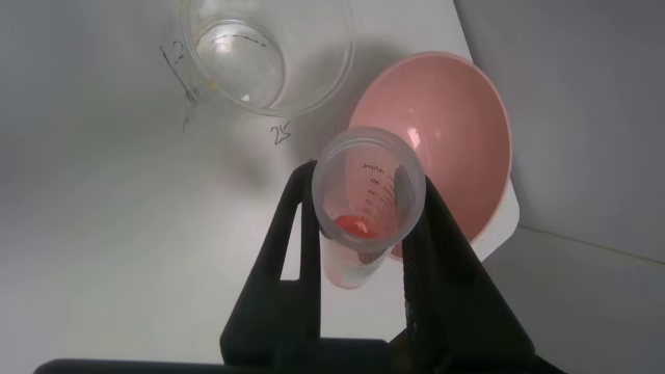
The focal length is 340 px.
How far away does the spot at (505, 91) sit from the point where this was shot? 0.325 m
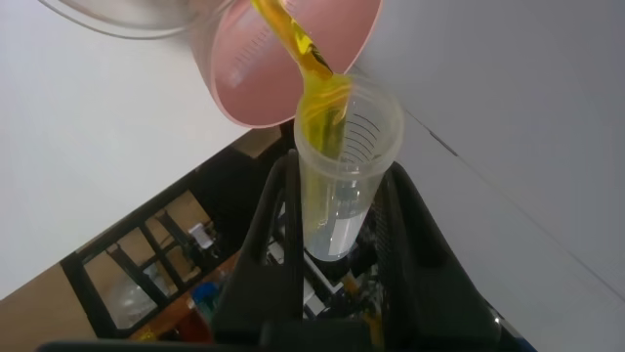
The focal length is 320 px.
How far away does the spot at (439, 255) sit from the point where this was shot? 0.083 m
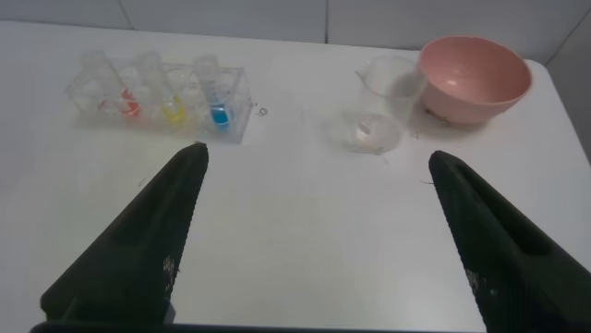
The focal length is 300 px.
How far away does the spot at (369, 228) sit from the point where this was shot? 0.364 m
